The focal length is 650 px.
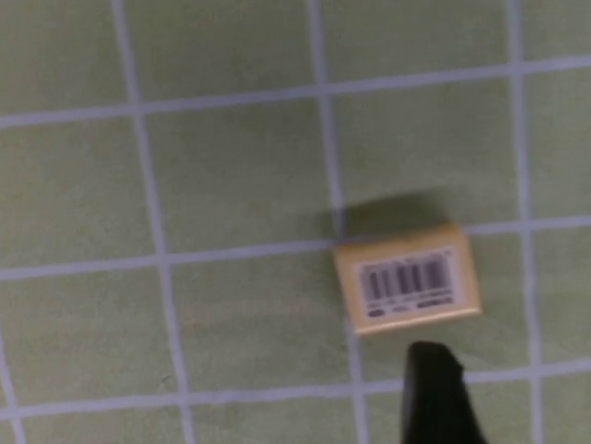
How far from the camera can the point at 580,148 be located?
17.4 cm

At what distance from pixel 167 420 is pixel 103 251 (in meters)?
0.05

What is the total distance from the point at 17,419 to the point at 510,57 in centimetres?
17.0

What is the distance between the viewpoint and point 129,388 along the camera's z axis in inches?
7.36

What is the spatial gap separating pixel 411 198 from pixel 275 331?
0.174 feet

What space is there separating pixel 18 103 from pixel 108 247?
4.4cm

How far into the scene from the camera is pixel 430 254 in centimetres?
16.6

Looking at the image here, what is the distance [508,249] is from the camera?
17.8 cm

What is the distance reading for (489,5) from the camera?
0.555 feet

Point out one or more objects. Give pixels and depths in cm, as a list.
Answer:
- eraser (405,278): 16.7 cm

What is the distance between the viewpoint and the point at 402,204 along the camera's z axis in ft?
0.58

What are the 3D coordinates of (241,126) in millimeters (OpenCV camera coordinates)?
(-14, -26, 175)

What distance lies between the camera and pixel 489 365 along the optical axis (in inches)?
7.22

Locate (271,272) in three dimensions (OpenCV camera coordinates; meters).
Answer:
(-0.007, 0.014, 0.181)

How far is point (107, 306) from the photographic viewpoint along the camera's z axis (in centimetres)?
18.3
